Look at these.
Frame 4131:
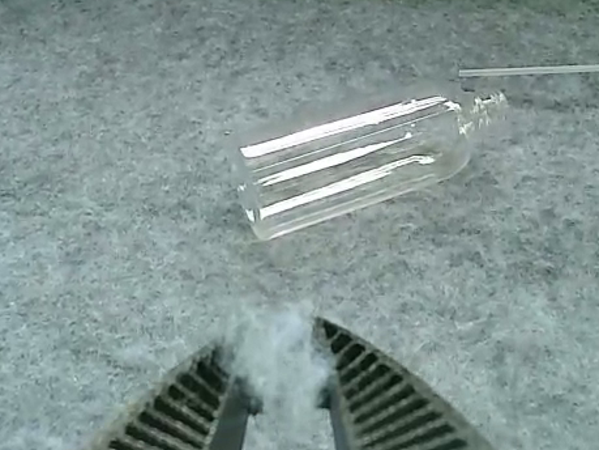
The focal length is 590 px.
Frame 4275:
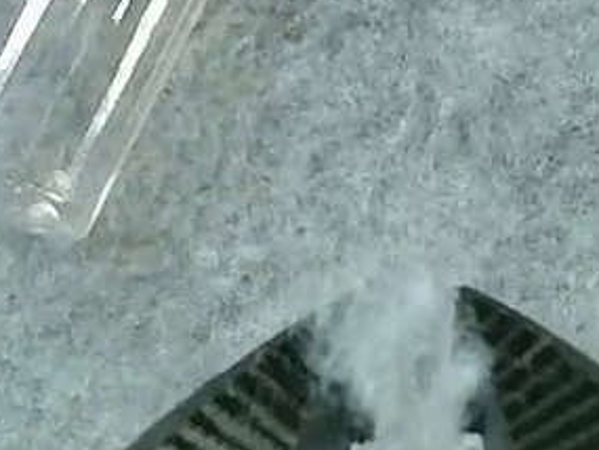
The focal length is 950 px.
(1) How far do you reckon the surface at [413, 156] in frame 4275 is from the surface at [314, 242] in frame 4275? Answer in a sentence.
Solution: The vector from the surface at [413, 156] in frame 4275 to the surface at [314, 242] in frame 4275 has a length of 3.2cm.
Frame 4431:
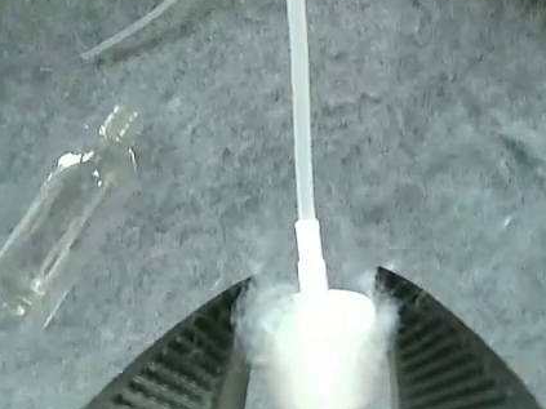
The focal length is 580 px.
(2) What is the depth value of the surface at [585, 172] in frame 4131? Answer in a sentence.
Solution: The surface at [585, 172] in frame 4131 is at a depth of 25.5cm.
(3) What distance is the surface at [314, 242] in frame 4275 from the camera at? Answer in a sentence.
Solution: In camera coordinates, the surface at [314, 242] in frame 4275 has a depth of 23.3cm.
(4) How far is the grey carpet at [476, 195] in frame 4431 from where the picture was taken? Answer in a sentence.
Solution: The grey carpet at [476, 195] in frame 4431 has a depth from the camera of 26.5cm.
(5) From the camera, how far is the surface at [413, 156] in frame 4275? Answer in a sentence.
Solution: The surface at [413, 156] in frame 4275 is at a depth of 22.5cm.
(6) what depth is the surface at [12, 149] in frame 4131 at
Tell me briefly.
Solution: The surface at [12, 149] in frame 4131 sits 25.9cm from the camera.
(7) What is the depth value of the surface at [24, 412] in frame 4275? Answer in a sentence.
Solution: Along the camera's viewing axis, the surface at [24, 412] in frame 4275 is 25.9cm out.
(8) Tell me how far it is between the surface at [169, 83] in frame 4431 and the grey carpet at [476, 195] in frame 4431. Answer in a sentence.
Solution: The estimated distance from the grey carpet at [476, 195] in frame 4431 to the surface at [169, 83] in frame 4431 is 15.3cm.
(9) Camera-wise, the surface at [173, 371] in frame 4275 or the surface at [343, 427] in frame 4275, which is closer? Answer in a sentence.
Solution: Between the surface at [173, 371] in frame 4275 and the surface at [343, 427] in frame 4275, the one closer to the camera is the surface at [343, 427] in frame 4275.
